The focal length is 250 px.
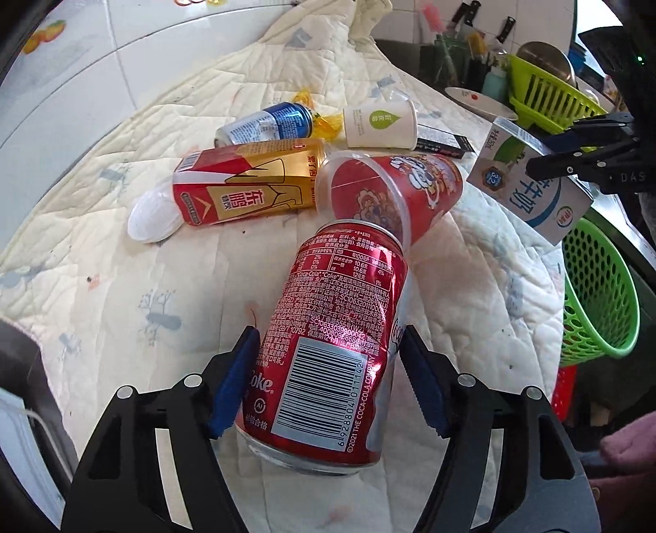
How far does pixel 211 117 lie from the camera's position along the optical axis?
0.946ft

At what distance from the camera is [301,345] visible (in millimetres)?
88

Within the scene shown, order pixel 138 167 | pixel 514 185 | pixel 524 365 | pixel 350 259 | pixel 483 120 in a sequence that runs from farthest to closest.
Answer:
pixel 483 120 → pixel 138 167 → pixel 514 185 → pixel 524 365 → pixel 350 259

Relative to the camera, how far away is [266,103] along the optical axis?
31.6cm

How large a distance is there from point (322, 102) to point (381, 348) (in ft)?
1.28

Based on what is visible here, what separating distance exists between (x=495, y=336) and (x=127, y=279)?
342mm

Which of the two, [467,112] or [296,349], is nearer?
[296,349]

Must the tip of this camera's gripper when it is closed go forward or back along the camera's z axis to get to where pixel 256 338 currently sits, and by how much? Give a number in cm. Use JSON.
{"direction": "back", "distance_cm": 2.9}

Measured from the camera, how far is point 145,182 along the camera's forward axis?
0.25m

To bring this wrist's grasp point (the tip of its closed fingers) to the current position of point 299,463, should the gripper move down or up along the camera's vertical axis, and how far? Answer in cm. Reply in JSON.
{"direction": "down", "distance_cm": 3.3}

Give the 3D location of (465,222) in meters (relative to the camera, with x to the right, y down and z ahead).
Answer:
(0.136, -0.043, 0.225)

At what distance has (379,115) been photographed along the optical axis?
25.0 cm

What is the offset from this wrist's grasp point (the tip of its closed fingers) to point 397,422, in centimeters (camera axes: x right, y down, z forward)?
(4.3, 6.5, 0.2)

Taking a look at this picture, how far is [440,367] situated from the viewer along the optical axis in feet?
0.26

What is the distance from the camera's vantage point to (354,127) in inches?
10.29

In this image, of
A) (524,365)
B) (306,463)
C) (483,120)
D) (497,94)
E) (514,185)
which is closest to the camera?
(306,463)

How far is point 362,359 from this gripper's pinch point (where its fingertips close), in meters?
0.05

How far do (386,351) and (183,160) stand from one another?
233mm

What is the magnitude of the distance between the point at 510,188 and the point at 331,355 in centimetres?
20.0

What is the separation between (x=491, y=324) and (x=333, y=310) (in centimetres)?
14.7

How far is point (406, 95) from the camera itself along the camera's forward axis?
38.7 cm

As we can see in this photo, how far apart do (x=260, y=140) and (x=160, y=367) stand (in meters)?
0.24

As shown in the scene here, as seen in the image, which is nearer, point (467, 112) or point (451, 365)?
point (451, 365)

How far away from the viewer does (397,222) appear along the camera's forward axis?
14.3 centimetres

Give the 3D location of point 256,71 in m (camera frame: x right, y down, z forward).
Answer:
(-0.116, -0.306, 0.300)

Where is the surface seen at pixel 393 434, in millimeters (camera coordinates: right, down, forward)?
(40, 106, 129)

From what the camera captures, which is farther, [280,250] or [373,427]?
[280,250]
